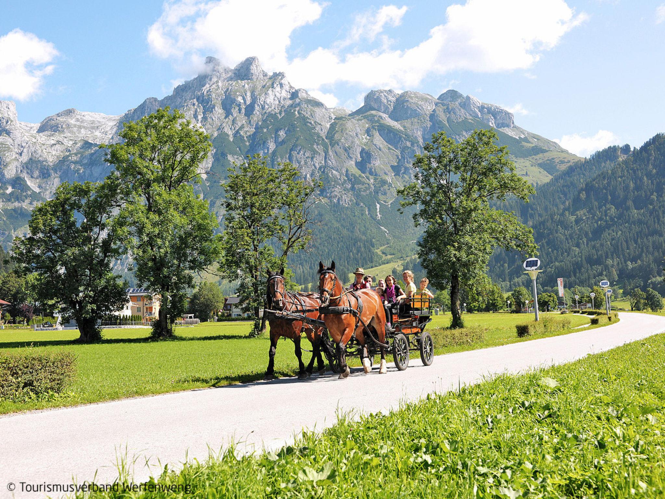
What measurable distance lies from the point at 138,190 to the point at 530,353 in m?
36.7

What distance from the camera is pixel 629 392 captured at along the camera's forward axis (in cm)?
719

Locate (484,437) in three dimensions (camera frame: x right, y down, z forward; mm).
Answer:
(1701, 2101, 4941)

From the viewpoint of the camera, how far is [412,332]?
14992mm

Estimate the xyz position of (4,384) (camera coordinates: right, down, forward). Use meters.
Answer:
(-7.32, 3.01, 9.84)

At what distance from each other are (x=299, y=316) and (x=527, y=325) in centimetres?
2268

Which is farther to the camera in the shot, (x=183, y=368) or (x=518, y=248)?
(x=518, y=248)

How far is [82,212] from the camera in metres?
42.8

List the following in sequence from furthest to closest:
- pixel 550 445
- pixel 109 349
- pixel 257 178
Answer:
pixel 257 178 → pixel 109 349 → pixel 550 445

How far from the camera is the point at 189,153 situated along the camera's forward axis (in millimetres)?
44375

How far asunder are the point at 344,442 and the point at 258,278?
40129 millimetres

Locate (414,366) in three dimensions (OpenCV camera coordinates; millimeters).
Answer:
(2795, 3996, 15125)

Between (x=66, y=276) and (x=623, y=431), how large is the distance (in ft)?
148

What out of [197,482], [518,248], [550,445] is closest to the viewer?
[197,482]

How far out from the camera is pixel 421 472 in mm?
4051

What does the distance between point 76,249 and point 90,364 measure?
23.4 m

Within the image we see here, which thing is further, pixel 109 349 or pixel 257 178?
pixel 257 178

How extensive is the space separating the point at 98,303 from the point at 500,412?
140 ft

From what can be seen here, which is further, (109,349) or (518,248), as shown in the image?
(518,248)

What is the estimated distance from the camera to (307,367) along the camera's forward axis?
45.0 feet

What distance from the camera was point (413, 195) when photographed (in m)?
41.1

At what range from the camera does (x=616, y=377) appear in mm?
8852

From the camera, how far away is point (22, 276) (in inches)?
1597
